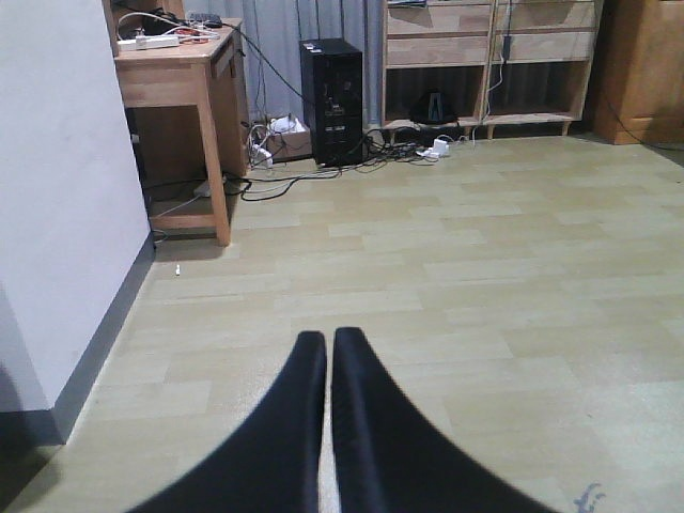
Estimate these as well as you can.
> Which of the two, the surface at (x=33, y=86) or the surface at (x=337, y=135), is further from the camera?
the surface at (x=337, y=135)
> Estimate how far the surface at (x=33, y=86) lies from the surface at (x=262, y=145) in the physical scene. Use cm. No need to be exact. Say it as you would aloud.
one hundred seventy-five centimetres
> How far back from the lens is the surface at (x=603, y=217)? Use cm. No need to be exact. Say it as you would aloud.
two hundred twenty-three centimetres
